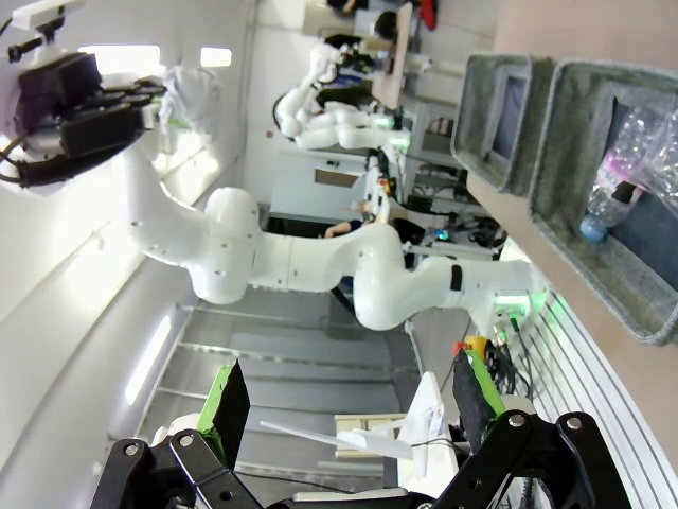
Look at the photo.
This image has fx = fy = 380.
Who's farther from the camera here, the spot at pixel column 237, row 71 or the spot at pixel column 391, row 135? Answer: spot at pixel column 237, row 71
Ranking the spot at pixel column 442, row 31 and the spot at pixel column 390, row 170 by distance from the camera, which comes out farther? Answer: spot at pixel column 442, row 31
what depth is the spot at pixel column 29, row 309 at
[feet] Leave out the unit. Answer: 5.1
How far away does the spot at pixel column 134, row 374 sit from the point where this was shot? [feet] Leave out the unit. Answer: 8.8
is the spot at pixel column 70, row 228 further away than 10 feet from cam Answer: No.
The spot at pixel column 29, row 309 from the spot at pixel column 391, row 135, distance? [feet] Leave out the unit. Answer: 7.3
